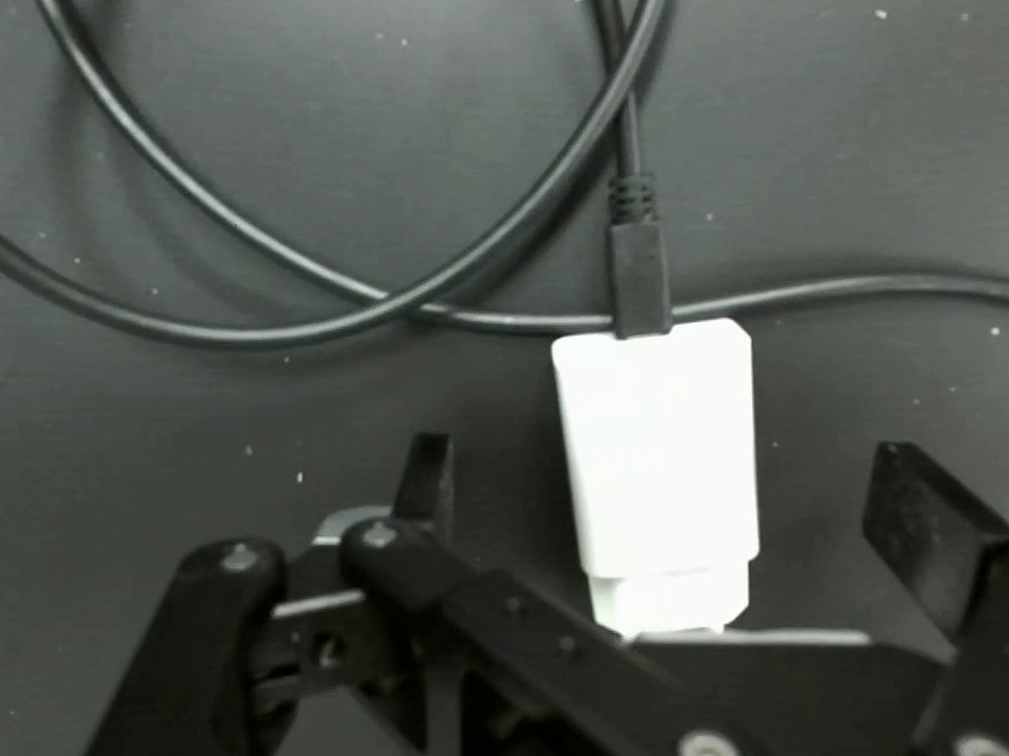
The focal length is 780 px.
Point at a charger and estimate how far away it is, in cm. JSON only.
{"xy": [656, 459], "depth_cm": 16.1}
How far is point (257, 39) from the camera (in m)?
0.16
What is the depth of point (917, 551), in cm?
14.0
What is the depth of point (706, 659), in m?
0.09
